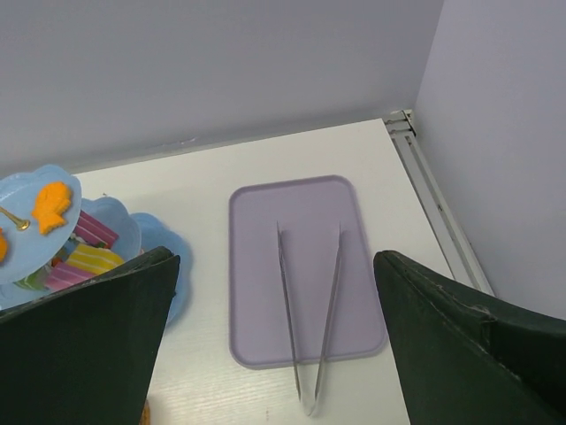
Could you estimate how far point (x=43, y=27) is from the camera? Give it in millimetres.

509 millimetres

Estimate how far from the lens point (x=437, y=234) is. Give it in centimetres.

57.1 centimetres

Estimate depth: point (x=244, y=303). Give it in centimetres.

52.2 centimetres

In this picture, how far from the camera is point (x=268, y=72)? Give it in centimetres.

62.1 centimetres

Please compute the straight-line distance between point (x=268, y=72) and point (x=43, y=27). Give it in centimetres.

34.8 centimetres

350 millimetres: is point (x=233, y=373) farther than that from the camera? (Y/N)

Y

